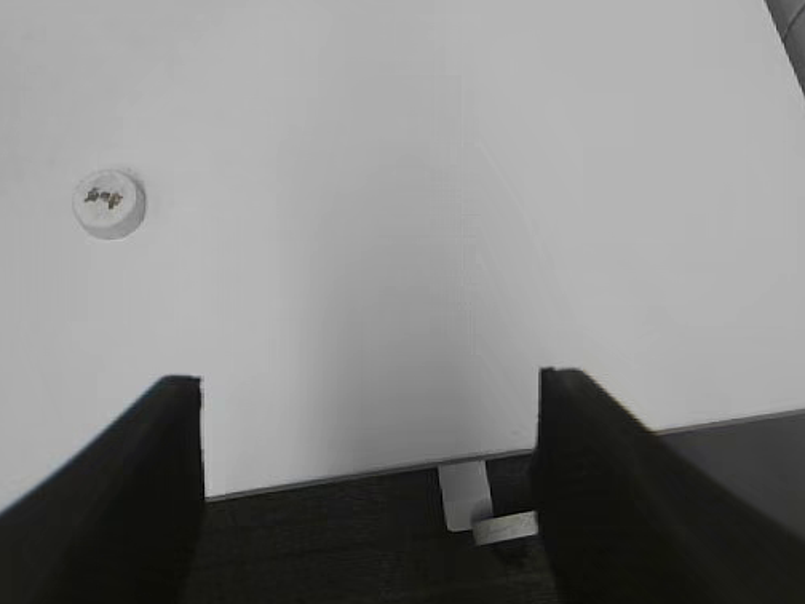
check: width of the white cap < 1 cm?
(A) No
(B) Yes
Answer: (A) No
